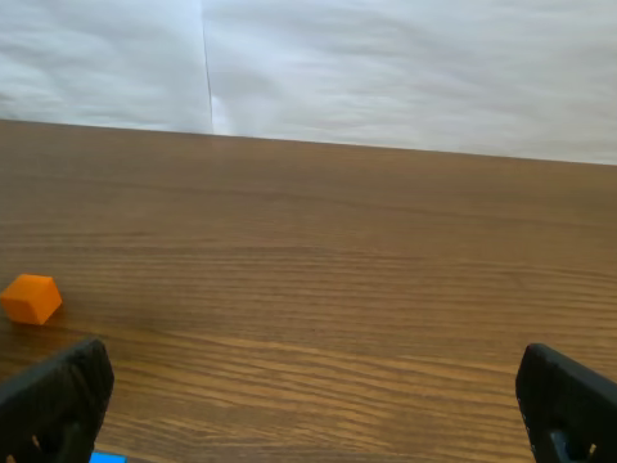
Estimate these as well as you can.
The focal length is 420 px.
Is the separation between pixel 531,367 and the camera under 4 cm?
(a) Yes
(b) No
(b)
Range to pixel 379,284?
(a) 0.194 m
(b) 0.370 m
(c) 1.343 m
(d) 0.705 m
(b)
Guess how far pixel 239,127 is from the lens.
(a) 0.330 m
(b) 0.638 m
(b)
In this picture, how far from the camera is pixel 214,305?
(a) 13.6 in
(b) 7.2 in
(a)
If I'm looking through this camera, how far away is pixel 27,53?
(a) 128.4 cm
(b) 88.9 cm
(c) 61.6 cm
(c)
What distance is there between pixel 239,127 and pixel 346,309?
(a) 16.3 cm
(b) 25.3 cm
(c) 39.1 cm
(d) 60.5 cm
(c)
